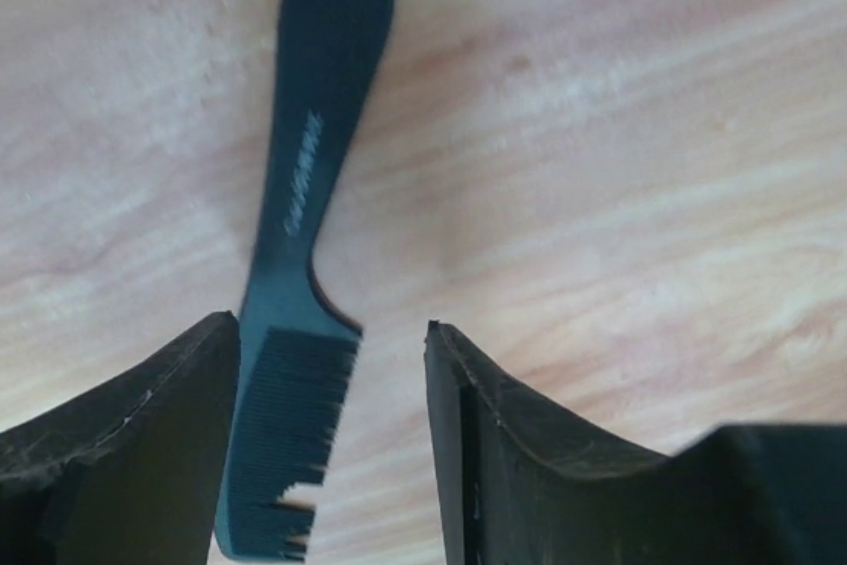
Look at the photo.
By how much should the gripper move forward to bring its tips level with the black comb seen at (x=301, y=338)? 12 millimetres
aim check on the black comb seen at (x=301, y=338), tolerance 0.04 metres yes
